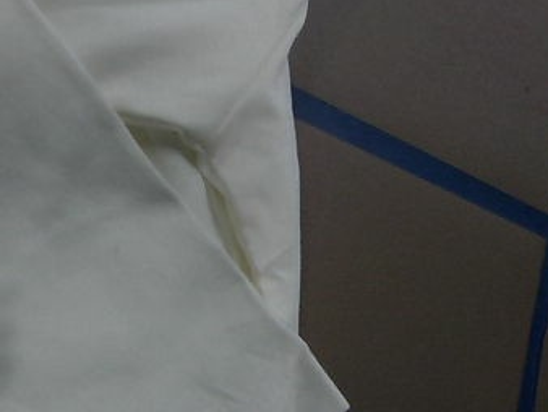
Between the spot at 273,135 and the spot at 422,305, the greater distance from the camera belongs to the spot at 422,305.
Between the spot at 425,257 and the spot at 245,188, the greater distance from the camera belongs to the spot at 425,257.
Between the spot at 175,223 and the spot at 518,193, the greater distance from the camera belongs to the spot at 518,193.
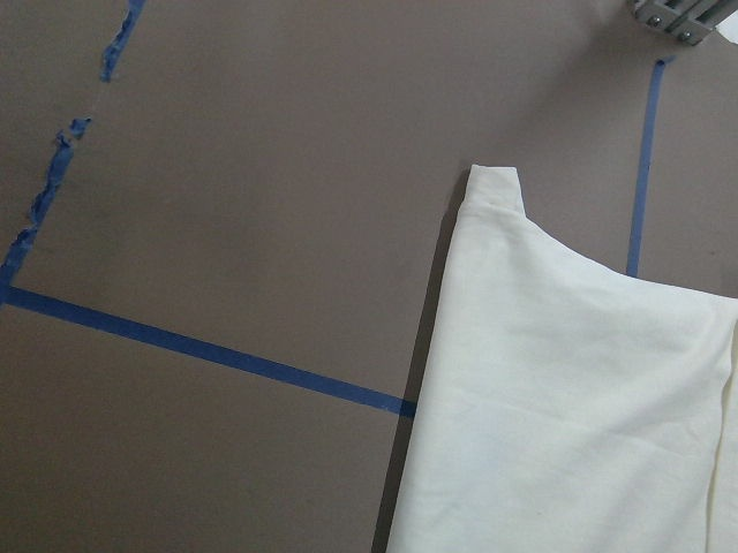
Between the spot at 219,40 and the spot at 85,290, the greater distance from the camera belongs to the spot at 219,40.
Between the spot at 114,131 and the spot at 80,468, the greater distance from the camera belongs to the spot at 114,131.
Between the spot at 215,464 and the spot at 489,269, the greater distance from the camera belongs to the spot at 489,269.
